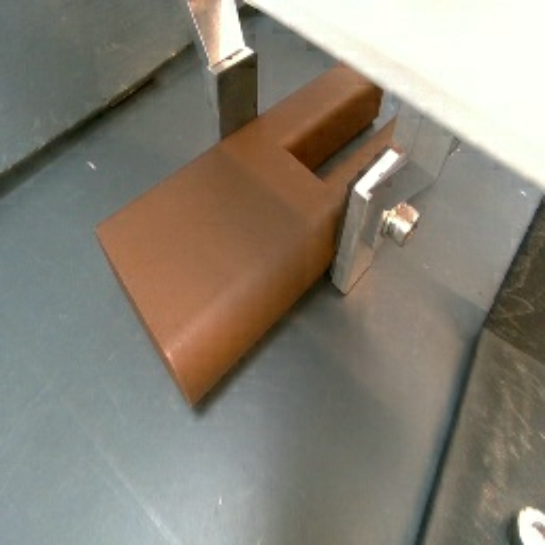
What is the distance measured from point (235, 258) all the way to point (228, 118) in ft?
0.214

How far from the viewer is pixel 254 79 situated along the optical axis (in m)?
0.162

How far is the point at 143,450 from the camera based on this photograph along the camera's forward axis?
0.348ft

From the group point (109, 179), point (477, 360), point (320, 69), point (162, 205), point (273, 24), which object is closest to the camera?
point (477, 360)

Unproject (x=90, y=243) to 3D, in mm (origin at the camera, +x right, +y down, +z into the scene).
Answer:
(-79, -11, 150)

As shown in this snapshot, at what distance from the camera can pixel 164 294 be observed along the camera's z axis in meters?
0.118

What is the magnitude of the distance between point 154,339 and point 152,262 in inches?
0.95

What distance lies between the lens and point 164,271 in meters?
0.123

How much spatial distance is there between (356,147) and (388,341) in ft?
0.358

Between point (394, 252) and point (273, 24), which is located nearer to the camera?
point (394, 252)

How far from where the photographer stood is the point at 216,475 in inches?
4.02

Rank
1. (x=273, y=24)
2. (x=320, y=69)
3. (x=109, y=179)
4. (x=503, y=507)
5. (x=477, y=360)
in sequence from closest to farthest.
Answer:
(x=503, y=507)
(x=477, y=360)
(x=109, y=179)
(x=320, y=69)
(x=273, y=24)

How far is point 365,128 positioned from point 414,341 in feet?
0.399

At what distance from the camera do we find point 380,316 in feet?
0.421

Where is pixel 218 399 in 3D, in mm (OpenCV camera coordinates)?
(-16, 32, 114)

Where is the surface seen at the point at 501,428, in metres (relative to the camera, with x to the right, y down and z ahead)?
(0.071, 0.035, 0.100)

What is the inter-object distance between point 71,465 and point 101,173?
0.367 ft

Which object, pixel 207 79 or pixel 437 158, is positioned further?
pixel 207 79

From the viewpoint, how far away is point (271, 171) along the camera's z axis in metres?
0.150

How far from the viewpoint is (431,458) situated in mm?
103

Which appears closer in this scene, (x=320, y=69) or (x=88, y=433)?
(x=88, y=433)

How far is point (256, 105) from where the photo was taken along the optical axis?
0.170 m

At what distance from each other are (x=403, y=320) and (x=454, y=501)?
0.162 ft
